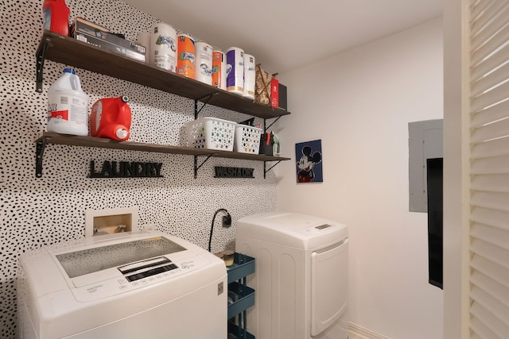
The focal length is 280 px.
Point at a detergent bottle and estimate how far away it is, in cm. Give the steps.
Location: (67, 105)
Edge pixels: (65, 68), (69, 133)
Span in the image = sqrt((69 - 65)^2 + (133 - 68)^2) = 65 px
Actual span ≈ 26.6 cm
Distance = focal length * actual span / span in the image = 280 * 26.6 / 65 = 114.6 cm
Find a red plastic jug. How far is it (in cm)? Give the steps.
Location: (110, 118)
Edge pixels: (103, 136), (122, 95)
Span in the image = sqrt((122 - 103)^2 + (136 - 95)^2) = 45 px
Actual span ≈ 20.6 cm
Distance = focal length * actual span / span in the image = 280 * 20.6 / 45 = 128.2 cm
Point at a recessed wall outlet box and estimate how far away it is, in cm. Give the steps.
Location: (111, 221)
Edge pixels: (85, 224), (138, 217)
Span in the image = sqrt((138 - 85)^2 + (224 - 217)^2) = 53 px
Actual span ≈ 29.6 cm
Distance = focal length * actual span / span in the image = 280 * 29.6 / 53 = 156.4 cm
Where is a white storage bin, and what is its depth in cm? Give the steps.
Location: (211, 133)
Edge pixels: (186, 132), (234, 135)
Span in the image = sqrt((234 - 186)^2 + (135 - 132)^2) = 48 px
Actual span ≈ 29.4 cm
Distance = focal length * actual span / span in the image = 280 * 29.4 / 48 = 171.5 cm
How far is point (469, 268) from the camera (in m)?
0.675
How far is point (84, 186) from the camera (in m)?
1.470
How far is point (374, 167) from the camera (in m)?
2.030
